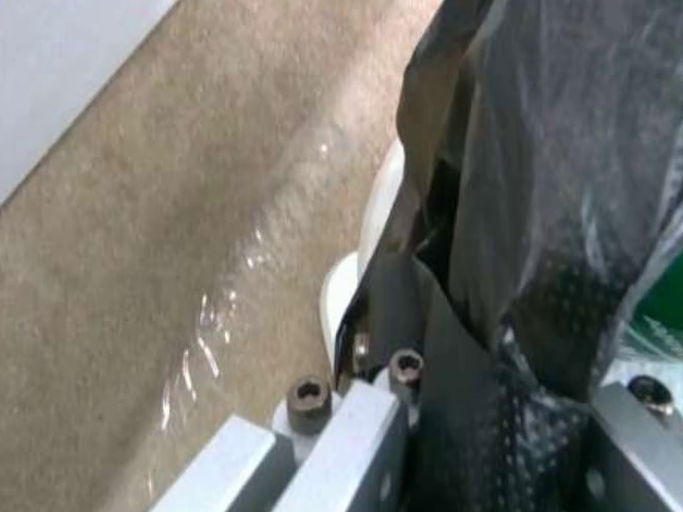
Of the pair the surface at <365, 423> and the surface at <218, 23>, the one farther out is the surface at <218, 23>.
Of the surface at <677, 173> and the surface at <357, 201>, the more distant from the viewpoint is the surface at <357, 201>.
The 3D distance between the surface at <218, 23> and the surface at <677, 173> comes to 45 centimetres.
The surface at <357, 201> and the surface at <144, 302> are 19 centimetres apart.
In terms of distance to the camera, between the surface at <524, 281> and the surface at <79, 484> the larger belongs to the surface at <79, 484>.
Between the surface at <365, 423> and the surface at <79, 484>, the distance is 33 centimetres.
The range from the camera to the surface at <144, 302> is 39 centimetres.
